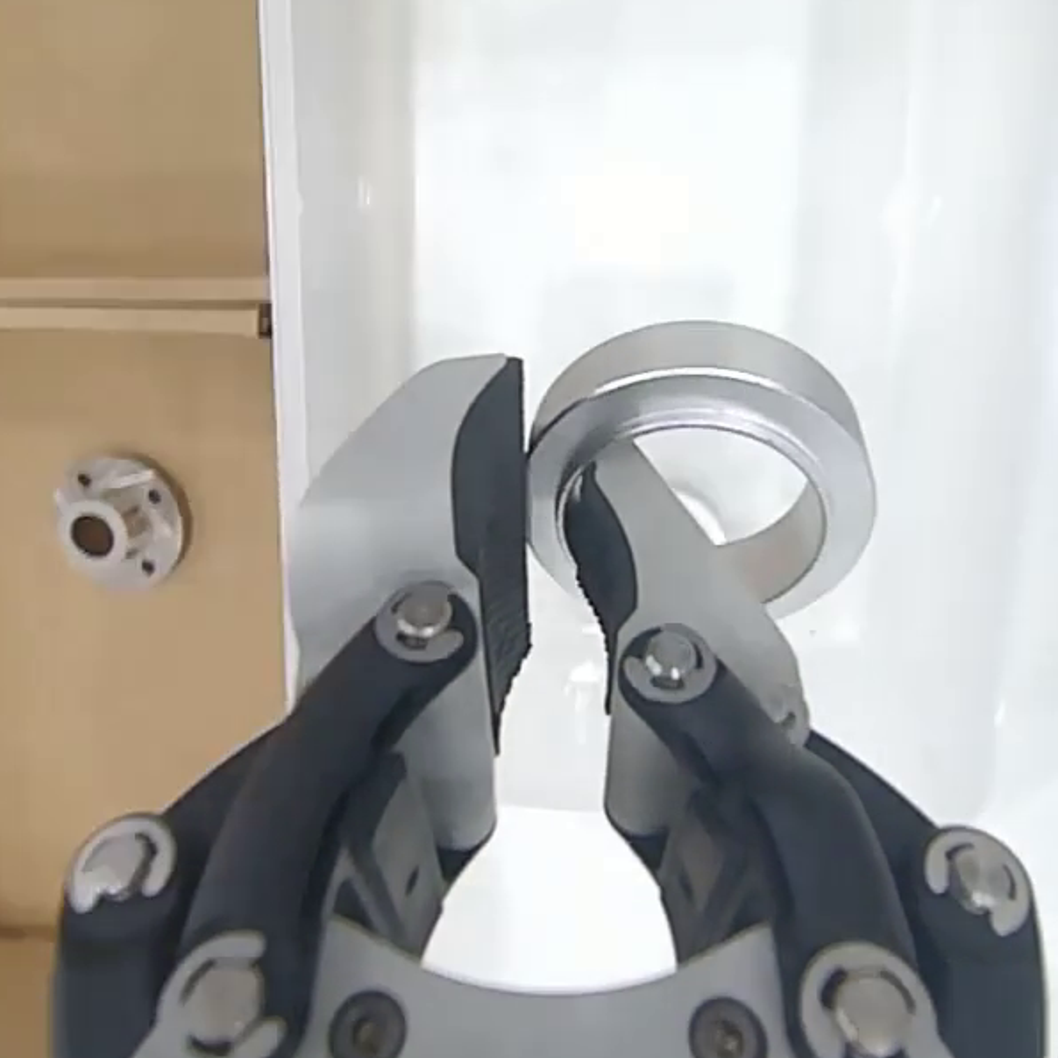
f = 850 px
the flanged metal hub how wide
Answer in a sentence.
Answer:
I'd put it at 1.9 inches.
